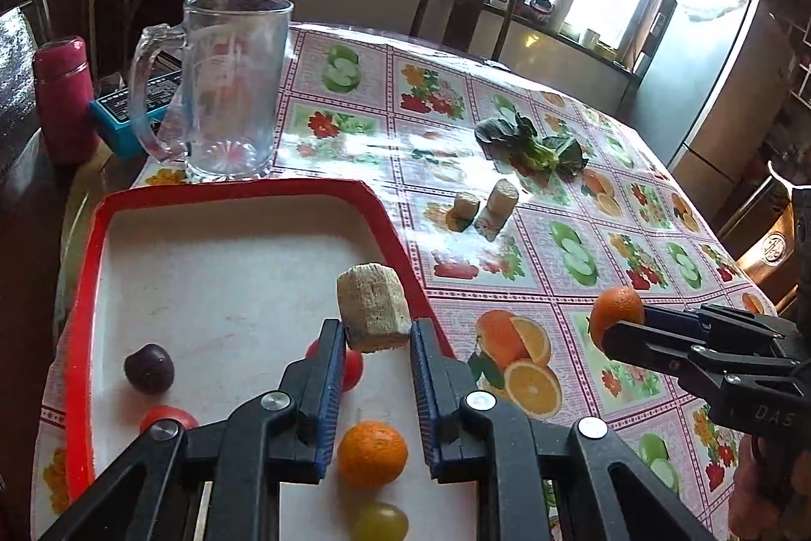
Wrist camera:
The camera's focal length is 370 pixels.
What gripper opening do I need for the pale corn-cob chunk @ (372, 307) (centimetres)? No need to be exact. Roughly 2 centimetres
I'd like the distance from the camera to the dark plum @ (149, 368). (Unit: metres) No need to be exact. Roughly 0.15 metres
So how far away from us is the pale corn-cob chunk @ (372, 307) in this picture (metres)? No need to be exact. Roughly 0.12 metres
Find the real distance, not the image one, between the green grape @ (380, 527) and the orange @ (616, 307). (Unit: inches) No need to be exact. Roughly 6 inches
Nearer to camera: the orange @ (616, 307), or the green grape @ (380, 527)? The green grape
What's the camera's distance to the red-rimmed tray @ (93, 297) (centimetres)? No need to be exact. Roughly 17 centimetres
